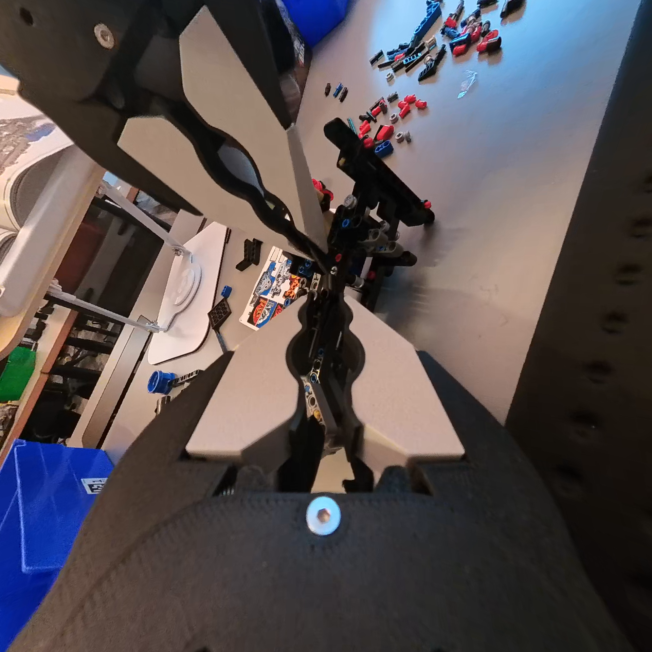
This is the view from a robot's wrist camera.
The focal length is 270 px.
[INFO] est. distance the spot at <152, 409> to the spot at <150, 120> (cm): 37
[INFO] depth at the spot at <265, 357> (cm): 9
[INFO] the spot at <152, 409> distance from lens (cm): 38
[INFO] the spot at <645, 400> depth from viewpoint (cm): 10
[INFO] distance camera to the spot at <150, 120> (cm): 11
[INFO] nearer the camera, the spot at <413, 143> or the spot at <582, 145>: spot at <582, 145>
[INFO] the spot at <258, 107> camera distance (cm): 11
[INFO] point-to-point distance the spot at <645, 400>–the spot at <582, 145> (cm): 15
